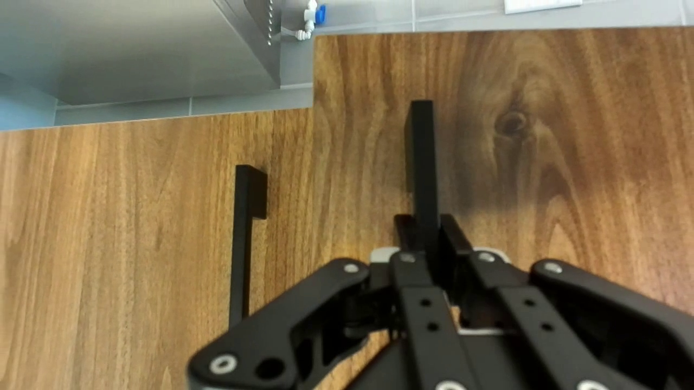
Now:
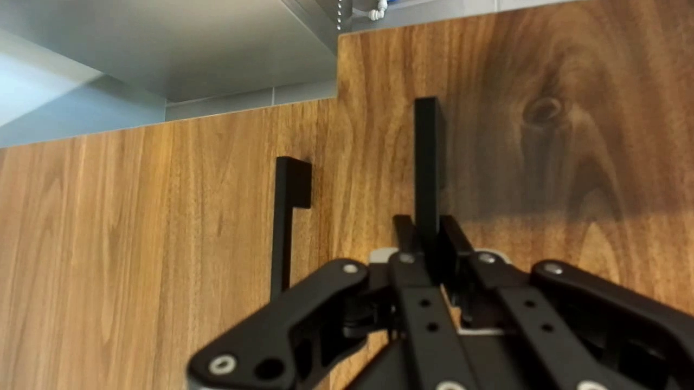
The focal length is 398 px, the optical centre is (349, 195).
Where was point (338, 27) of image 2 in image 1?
[269, 42]
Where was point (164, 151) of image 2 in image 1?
[86, 156]
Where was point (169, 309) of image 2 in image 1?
[92, 334]
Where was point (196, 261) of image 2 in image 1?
[128, 278]
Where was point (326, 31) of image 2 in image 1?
[258, 44]
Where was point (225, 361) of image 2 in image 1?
on the gripper
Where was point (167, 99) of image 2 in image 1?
[59, 102]
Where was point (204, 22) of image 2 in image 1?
[125, 20]
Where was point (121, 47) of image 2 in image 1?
[10, 37]
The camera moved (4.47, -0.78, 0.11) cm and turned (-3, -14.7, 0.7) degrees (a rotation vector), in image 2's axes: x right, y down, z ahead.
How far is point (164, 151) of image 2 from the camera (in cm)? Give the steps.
Match in image 1: (86, 156)
Lens distortion: small
Corrected for the turn = (86, 156) rotated by (3, 14.7, -0.7) degrees = (212, 143)
Shift in x = 212 - 164 = 48 px
Pixels from centre = 212 - 349 = -137 px
Depth = (focal length * move right - pixels from centre * move ahead) / shift = (398 * 4.47 - (-137) * 0.11) / 48 = (1779.06 - (-15.07)) / 48 = 1794.13 / 48 = 37.4 cm
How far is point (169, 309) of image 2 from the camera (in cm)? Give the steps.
Match in image 1: (92, 334)
Lens distortion: small
Corrected for the turn = (92, 334) rotated by (3, 14.7, -0.7) degrees = (223, 299)
Shift in x = 223 - 169 = 54 px
Pixels from centre = 223 - 349 = -126 px
Depth = (focal length * move right - pixels from centre * move ahead) / shift = (398 * 4.47 - (-126) * 0.11) / 54 = (1779.06 - (-13.86)) / 54 = 1792.92 / 54 = 33.2 cm
